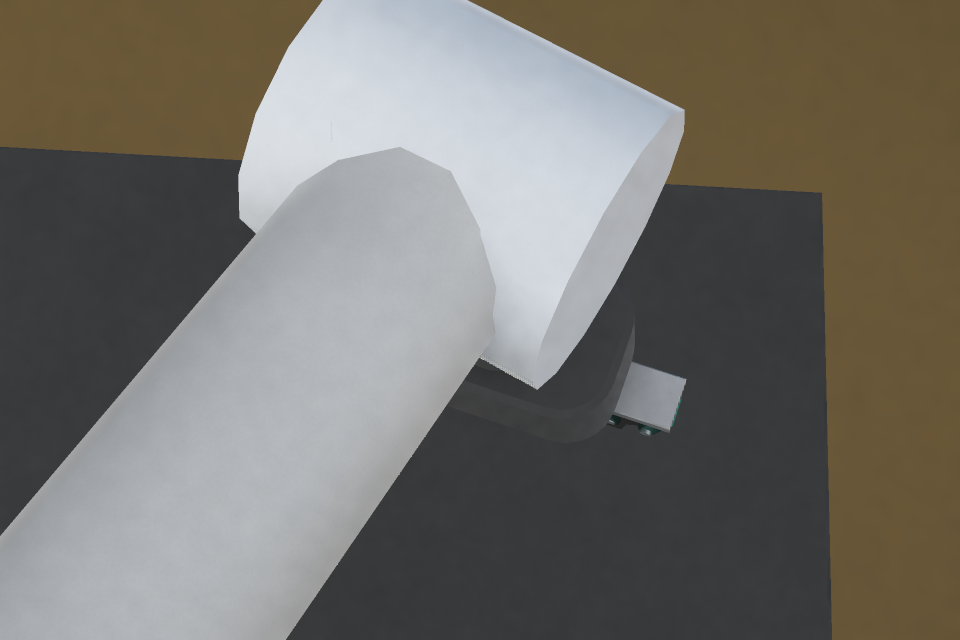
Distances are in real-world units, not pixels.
If I drew a straight line from the point at (x=405, y=534) to the point at (x=26, y=600), how long would it be? No need to be exact. Answer: 41cm
So which is further, the point at (x=405, y=534) or the point at (x=833, y=203)? Answer: The point at (x=833, y=203)
The point at (x=189, y=122) closer than 70cm to the lens? Reply YES or NO. Answer: NO
How far is the point at (x=893, y=419) from where the picture was taken? No need to be exact. Answer: 151cm
I'd like to know which is nearer the camera: the point at (x=100, y=155) or the point at (x=26, y=600). Answer: The point at (x=26, y=600)
Could you work out the distance between the point at (x=893, y=419) and the point at (x=833, y=203)? No need to be exact. Answer: 23cm
How far back from the lens is the point at (x=629, y=437)? No need to be exact. Answer: 74cm
